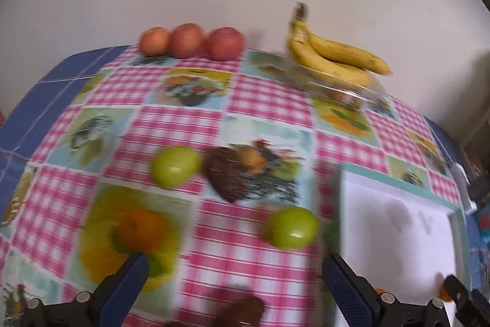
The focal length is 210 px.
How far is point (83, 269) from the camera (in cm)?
15.6
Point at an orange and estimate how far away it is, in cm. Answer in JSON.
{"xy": [140, 232], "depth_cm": 15.4}
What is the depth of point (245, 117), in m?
0.264
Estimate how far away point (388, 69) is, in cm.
26.1
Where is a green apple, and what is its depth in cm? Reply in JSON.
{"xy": [174, 164], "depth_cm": 18.5}
